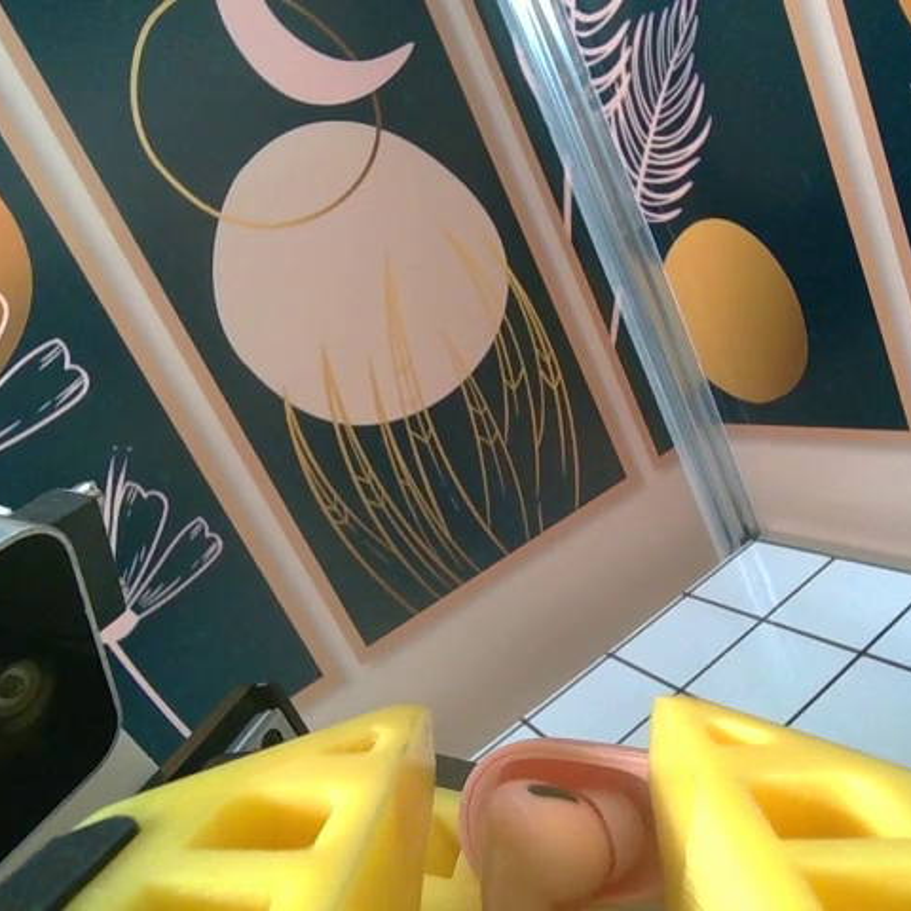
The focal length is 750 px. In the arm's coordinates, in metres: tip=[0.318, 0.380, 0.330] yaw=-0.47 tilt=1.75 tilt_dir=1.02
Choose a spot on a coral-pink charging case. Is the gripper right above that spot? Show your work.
Coral-pink charging case: pixel (579, 767)
Spot straight below the gripper: (561, 774)
Offset right in the picture ≈ 0.003 m
Offset up in the picture ≈ 0.000 m
Picture right, in the arm's axes = (cos(yaw), sin(yaw)) = (cos(-0.47), sin(-0.47)) = (0.892, -0.453)
Picture up, in the arm's axes = (-sin(yaw), cos(yaw)) = (0.453, 0.892)
Move = offset right · picture right + offset up · picture up = 0.003 · (0.892, -0.453) + 0.000 · (0.453, 0.892) = (0.003, -0.001) m
New position = tip + move = (0.318, 0.380) + (0.003, -0.001) = (0.321, 0.379) m
Distance to move = √(0.003² + (-0.001)²) = 0.003 m
Lined up (within 0.02 m)? 0.003 < 0.02, so yes
